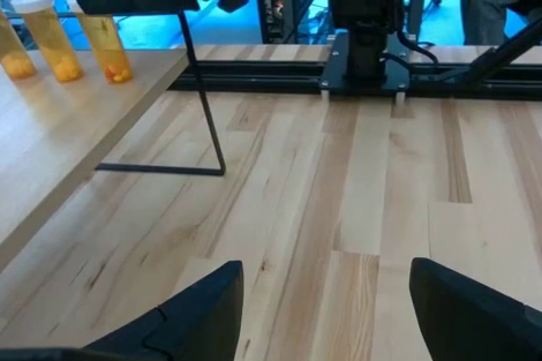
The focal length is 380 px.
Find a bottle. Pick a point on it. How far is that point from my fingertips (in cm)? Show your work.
Where the fingertips would meet: pixel (326, 276), depth ≈ 11.0 cm
Bottle: pixel (59, 46), depth ≈ 30.7 cm
Ahead = object depth - fingertip depth = 30.7 - 11.0 = 19.7 cm
Right of the fingertips ≈ -20.3 cm
Down from the fingertips ≈ -15.6 cm
Straight-line distance = sqrt(ahead^2 + right^2 + down^2) = sqrt(19.7^2 + (-20.3)^2 + (-15.6)^2) = 32.3 cm
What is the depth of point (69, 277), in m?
0.36
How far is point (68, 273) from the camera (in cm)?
36.2
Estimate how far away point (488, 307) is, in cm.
7.3
